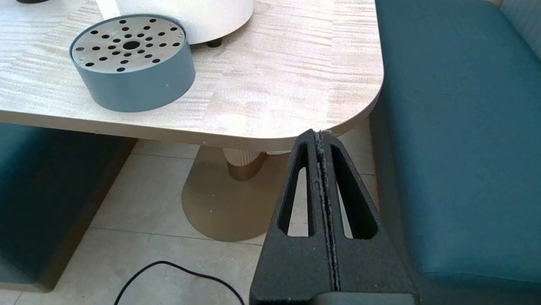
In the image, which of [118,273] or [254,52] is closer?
[254,52]

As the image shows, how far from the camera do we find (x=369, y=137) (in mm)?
1275

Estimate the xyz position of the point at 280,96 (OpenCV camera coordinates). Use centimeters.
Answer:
(1.1, -6.2, 34.3)

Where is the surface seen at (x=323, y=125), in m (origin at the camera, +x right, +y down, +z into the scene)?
(0.054, -0.027, 0.312)

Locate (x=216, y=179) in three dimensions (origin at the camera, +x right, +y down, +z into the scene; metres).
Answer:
(-0.199, 0.102, 1.190)

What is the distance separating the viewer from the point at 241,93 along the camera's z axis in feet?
1.157

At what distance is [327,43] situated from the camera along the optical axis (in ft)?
1.313

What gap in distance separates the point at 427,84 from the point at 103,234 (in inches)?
44.46

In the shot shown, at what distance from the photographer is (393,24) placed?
3.332 ft

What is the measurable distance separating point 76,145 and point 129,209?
317 millimetres

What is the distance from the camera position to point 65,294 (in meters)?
0.977

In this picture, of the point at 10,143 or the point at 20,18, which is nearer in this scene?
the point at 20,18

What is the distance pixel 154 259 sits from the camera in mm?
1027

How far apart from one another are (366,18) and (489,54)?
68.7cm

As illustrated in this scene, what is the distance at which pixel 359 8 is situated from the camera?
17.80 inches

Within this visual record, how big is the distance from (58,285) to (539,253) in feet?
4.082

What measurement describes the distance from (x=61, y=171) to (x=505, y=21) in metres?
1.465

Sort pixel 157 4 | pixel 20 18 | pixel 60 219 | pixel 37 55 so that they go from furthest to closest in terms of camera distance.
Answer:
pixel 60 219 → pixel 20 18 → pixel 37 55 → pixel 157 4

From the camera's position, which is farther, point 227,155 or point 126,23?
point 227,155

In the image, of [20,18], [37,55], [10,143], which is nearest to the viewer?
[37,55]

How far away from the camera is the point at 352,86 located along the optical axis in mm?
343

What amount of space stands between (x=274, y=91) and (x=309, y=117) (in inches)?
2.18

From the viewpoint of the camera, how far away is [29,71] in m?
0.407
